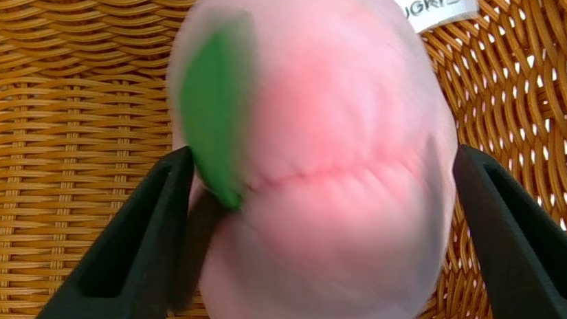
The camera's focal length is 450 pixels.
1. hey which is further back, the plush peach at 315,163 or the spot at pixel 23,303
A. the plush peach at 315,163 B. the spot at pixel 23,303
B.
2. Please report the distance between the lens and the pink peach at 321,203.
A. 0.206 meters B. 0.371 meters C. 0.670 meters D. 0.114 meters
D.
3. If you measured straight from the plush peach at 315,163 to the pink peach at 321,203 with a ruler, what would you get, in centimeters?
1.0 centimeters
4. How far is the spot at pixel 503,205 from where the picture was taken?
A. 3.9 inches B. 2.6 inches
A.
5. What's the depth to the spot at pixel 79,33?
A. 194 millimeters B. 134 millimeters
A.
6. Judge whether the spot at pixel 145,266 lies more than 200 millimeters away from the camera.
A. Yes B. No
B.
